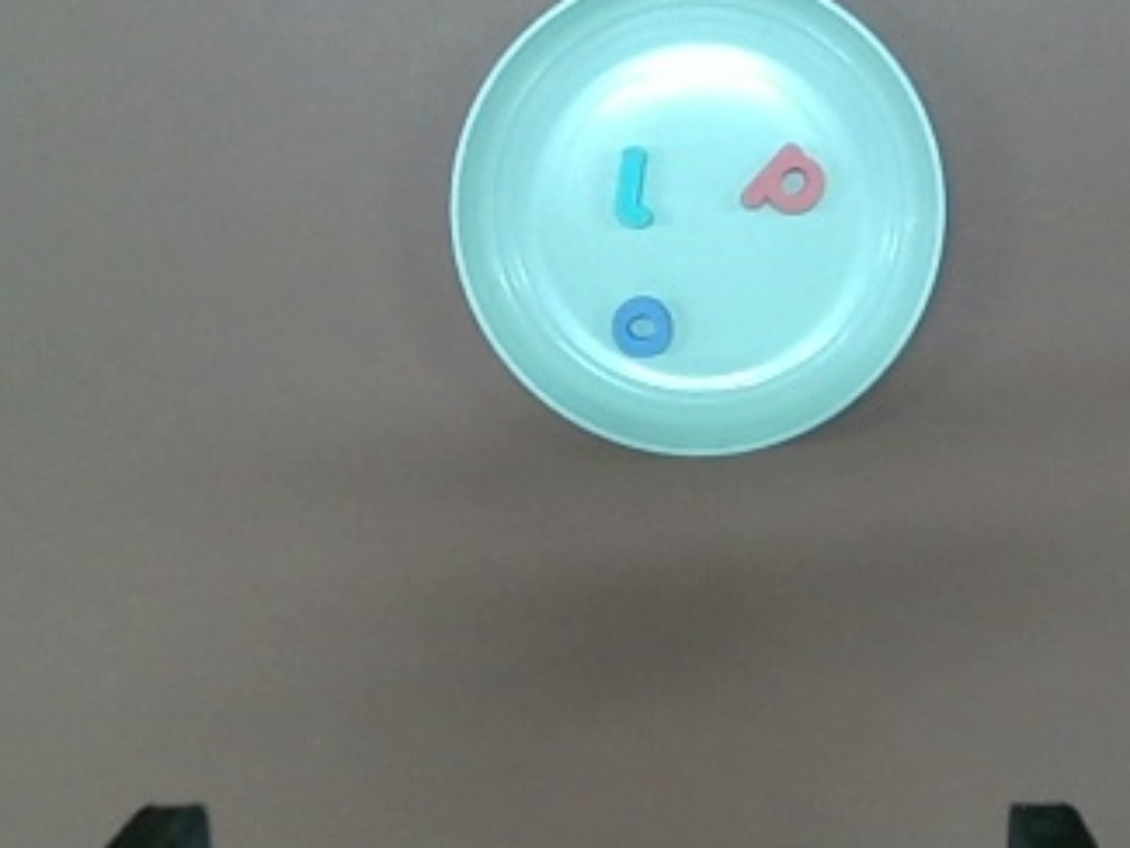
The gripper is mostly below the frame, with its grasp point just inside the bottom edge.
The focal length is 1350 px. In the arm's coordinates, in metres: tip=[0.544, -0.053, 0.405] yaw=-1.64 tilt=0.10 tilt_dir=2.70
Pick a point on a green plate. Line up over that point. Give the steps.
Green plate: pixel (724, 67)
Spot straight below the gripper: (709, 298)
Error right in the picture ≈ 0.008 m
Error up in the picture ≈ 0.095 m
Picture right, in the arm's axes = (cos(yaw), sin(yaw)) = (cos(-1.64), sin(-1.64)) = (-0.069, -0.998)
Picture up, in the arm's axes = (-sin(yaw), cos(yaw)) = (0.998, -0.069)
Move = error right · picture right + error up · picture up = 0.008 · (-0.069, -0.998) + 0.095 · (0.998, -0.069) = (0.094, -0.015) m
New position = tip + move = (0.544, -0.053) + (0.094, -0.015) = (0.638, -0.068) m
Distance to move = √(0.094² + (-0.015)²) = 0.095 m
Lined up before the move (within 0.02 m)? 0.095 ≥ 0.02, so no
